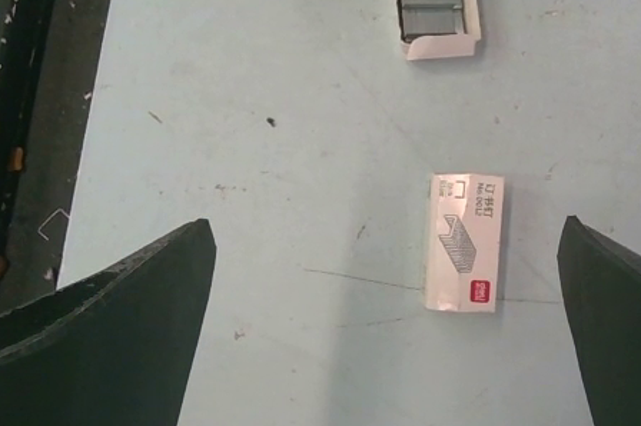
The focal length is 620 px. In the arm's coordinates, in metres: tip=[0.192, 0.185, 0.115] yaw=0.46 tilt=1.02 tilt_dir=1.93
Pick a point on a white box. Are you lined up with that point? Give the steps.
White box: pixel (467, 195)
Where the gripper would land, going straight down: (340, 238)
Error right in the image ≈ 0.047 m
Error up in the image ≈ 0.018 m
Image right, in the arm's axes = (cos(yaw), sin(yaw)) = (cos(0.46), sin(0.46)) = (0.896, 0.444)
Image up, in the arm's axes = (-sin(yaw), cos(yaw)) = (-0.444, 0.896)
Move = error right · image right + error up · image up = 0.047 · (0.896, 0.444) + 0.018 · (-0.444, 0.896) = (0.034, 0.037) m
Goal = tip + move = (0.192, 0.185) + (0.034, 0.037) = (0.226, 0.222) m
Distance to move = √(0.034² + 0.037²) = 0.050 m
Lined up (within 0.02 m)? 0.050 ≥ 0.02, so no
